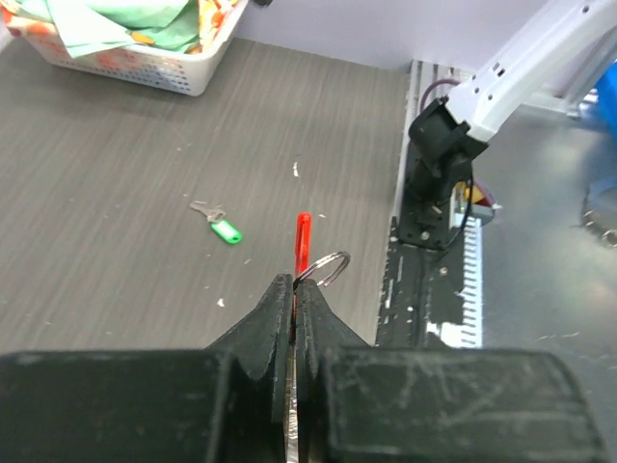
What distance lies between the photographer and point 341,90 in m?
0.732

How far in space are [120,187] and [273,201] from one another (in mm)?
215

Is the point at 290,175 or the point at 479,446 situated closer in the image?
the point at 479,446

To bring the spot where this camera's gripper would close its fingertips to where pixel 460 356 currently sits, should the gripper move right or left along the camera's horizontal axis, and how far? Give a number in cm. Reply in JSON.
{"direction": "right", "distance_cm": 1.9}

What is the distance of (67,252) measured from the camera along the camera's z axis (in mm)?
518

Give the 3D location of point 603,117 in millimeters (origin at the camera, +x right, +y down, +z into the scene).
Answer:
(532, -206, 759)

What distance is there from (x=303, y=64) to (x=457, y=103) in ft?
1.186

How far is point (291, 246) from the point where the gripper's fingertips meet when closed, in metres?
0.407

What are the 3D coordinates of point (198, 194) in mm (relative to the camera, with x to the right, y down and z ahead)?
(-156, -52, 584)

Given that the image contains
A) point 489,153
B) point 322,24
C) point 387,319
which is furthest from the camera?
point 322,24

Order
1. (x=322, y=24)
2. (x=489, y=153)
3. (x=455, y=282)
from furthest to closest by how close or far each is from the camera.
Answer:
(x=322, y=24) > (x=489, y=153) > (x=455, y=282)

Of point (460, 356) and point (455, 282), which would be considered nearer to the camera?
point (460, 356)

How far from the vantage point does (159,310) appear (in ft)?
1.613

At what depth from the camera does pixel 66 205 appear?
0.553 meters

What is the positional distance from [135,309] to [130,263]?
0.062 m

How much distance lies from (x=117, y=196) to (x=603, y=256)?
690mm

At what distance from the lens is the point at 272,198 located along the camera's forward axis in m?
0.595

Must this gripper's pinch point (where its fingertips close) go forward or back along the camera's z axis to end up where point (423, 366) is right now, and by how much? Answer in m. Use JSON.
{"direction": "back", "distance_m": 0.115}

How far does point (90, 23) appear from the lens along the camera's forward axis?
569 millimetres

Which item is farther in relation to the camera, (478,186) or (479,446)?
(478,186)

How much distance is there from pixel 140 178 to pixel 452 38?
582 millimetres

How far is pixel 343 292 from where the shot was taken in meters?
0.528

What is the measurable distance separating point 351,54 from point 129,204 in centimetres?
48.4

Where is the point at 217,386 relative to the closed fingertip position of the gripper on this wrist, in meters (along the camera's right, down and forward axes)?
(-0.002, -0.005, -0.112)

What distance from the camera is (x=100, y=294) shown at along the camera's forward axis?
49.3 cm

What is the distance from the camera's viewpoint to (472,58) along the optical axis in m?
0.761

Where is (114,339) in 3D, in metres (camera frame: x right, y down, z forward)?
(-0.223, 0.123, 0.468)
